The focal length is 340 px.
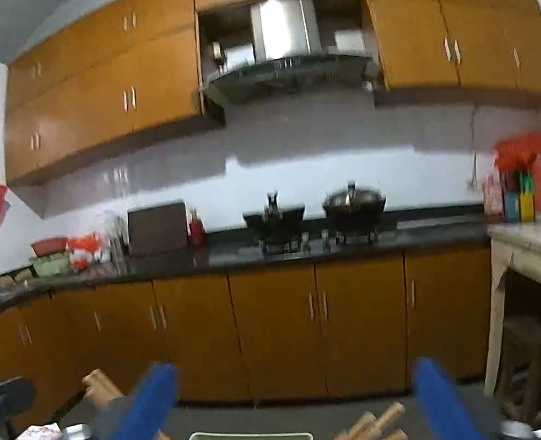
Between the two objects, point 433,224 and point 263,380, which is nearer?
point 263,380

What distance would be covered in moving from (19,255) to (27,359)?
1048mm

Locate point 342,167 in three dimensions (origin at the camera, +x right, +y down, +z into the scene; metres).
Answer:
(0.409, -0.307, 1.925)

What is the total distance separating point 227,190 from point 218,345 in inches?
36.76

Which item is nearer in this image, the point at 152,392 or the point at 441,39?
the point at 152,392

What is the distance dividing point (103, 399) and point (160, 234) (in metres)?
1.938

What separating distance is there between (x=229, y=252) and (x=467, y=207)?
140.6cm

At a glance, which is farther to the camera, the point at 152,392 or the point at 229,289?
the point at 229,289

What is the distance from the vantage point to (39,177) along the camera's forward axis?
2.097 metres

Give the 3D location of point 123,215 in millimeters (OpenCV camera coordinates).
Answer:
(-1009, -53, 2193)

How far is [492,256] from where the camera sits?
122.4 centimetres

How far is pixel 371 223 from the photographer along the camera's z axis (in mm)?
1607

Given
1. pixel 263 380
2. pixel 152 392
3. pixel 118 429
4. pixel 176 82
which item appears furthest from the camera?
pixel 176 82

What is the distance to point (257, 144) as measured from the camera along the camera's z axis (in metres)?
2.003

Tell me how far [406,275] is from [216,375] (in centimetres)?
102.4

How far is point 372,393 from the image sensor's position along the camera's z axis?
142.6 centimetres

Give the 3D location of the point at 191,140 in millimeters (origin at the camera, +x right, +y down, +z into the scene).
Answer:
(-495, -506, 2077)

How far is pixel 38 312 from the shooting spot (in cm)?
156.4

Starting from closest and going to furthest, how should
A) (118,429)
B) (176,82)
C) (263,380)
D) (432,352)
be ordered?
(118,429), (432,352), (263,380), (176,82)

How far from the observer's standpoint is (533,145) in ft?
4.951

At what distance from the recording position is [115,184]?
2.194 metres

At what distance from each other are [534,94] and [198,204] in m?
2.115

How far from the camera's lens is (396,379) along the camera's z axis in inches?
55.10
